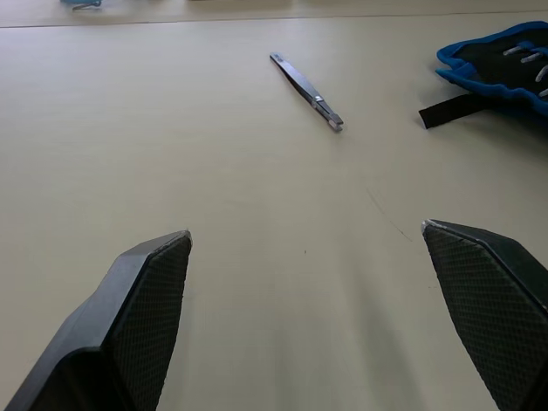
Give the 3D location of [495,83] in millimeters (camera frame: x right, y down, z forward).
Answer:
(159, -88, 244)

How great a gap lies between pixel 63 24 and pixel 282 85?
0.763 feet

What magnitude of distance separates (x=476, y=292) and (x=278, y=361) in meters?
0.08

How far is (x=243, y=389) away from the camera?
118 millimetres

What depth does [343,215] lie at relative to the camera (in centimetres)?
17.3

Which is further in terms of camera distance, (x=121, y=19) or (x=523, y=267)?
(x=121, y=19)

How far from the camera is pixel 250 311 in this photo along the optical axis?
138 mm

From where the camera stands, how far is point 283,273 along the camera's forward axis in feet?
0.49

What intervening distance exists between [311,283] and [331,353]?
3.0 cm

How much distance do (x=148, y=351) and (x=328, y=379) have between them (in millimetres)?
77

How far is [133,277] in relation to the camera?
6.8 cm

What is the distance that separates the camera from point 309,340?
0.13 metres

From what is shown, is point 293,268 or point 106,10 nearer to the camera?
point 293,268

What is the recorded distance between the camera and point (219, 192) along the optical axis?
179 millimetres

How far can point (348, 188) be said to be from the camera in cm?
18.5

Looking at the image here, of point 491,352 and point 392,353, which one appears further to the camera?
point 392,353

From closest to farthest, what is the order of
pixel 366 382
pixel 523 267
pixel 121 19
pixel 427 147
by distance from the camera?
pixel 523 267
pixel 366 382
pixel 427 147
pixel 121 19

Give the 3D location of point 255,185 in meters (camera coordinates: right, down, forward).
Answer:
(-0.010, -0.011, 0.184)

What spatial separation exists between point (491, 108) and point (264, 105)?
157 millimetres

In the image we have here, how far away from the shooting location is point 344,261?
15.5 cm

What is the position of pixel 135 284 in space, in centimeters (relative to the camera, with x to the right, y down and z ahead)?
(-2.7, 1.5, 6.7)

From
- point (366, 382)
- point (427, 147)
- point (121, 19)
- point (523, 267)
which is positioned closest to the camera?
point (523, 267)

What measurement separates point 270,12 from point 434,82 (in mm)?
176
